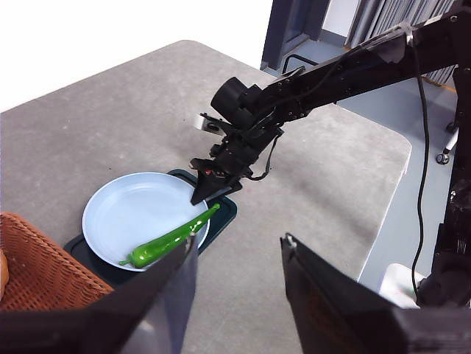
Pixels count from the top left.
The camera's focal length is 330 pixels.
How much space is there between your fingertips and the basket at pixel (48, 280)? roughly 43.7 cm
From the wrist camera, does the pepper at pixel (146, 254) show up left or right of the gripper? For the pepper at pixel (146, 254), it's left.
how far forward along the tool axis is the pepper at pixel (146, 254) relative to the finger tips Around 32.9 cm forward.
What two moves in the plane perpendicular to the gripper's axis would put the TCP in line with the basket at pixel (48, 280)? Move 26.5 cm left and 22.2 cm down.
